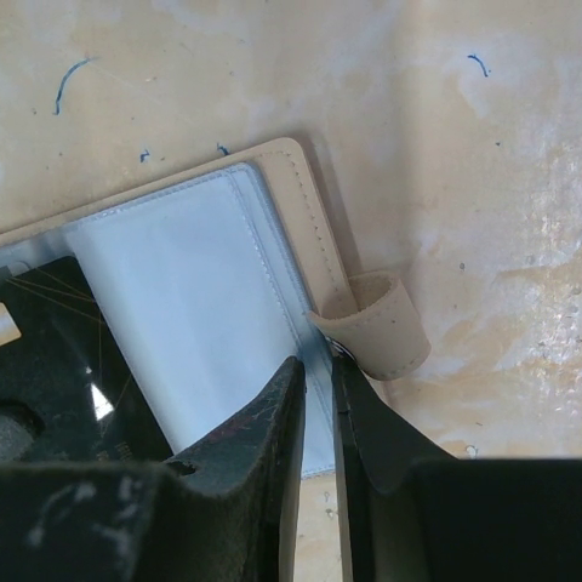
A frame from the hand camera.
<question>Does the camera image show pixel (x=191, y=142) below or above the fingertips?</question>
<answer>Above.</answer>
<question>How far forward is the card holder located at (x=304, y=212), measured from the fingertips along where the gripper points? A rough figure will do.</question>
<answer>0.03 metres.</answer>
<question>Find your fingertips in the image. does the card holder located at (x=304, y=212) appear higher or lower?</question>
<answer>Higher.</answer>
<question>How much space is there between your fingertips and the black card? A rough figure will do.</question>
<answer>0.09 metres.</answer>
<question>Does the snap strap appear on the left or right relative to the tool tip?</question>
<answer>Right.</answer>
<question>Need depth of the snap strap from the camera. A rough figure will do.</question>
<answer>0.14 metres.</answer>
